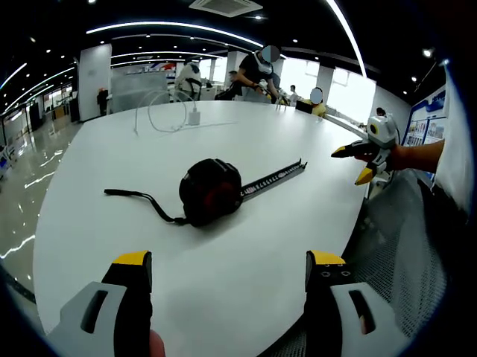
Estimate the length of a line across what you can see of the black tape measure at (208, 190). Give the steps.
Actual span: about 8.2 cm
Opposite edges: (200, 161), (217, 218)
Apparent span = sqrt((217 - 200)^2 + (218 - 161)^2) = 59 px
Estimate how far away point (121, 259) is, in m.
0.079
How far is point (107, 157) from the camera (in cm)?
33.5
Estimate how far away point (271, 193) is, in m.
0.306
